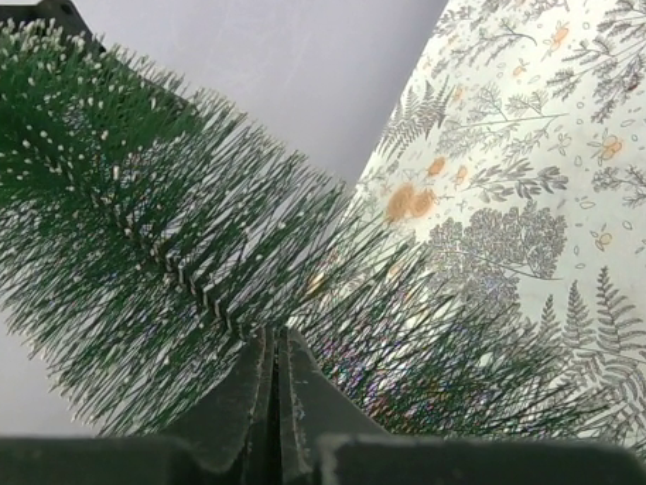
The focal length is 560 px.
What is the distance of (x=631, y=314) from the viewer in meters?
0.311

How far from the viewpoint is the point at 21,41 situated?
16.6 cm

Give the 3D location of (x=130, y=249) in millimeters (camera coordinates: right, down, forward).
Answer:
(-58, 2, 163)

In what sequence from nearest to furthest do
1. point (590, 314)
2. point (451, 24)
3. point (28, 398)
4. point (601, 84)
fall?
point (590, 314), point (601, 84), point (451, 24), point (28, 398)

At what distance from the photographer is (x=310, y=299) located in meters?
0.168

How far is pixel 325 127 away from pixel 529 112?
33.3cm

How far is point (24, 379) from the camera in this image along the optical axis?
0.682 metres

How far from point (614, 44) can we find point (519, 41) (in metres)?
0.114

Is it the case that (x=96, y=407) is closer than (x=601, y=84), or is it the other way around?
(x=96, y=407)

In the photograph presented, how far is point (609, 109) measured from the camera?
389 millimetres

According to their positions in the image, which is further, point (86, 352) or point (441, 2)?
point (441, 2)

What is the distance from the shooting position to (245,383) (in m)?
0.101

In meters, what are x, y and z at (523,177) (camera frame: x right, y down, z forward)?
(0.151, -0.049, 0.433)

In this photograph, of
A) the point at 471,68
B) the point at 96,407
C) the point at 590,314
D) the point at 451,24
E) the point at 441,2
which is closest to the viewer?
the point at 96,407

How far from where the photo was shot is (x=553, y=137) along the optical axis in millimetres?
425

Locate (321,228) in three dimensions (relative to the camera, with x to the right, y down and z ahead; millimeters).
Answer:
(-1, -4, 172)

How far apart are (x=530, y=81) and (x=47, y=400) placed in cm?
67.5

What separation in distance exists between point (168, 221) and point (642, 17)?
0.382 meters

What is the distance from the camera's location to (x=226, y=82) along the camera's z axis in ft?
2.273

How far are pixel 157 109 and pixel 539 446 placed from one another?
16.4 centimetres

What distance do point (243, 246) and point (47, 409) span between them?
672 mm

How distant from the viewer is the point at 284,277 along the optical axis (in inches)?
6.59

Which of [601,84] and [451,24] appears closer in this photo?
[601,84]
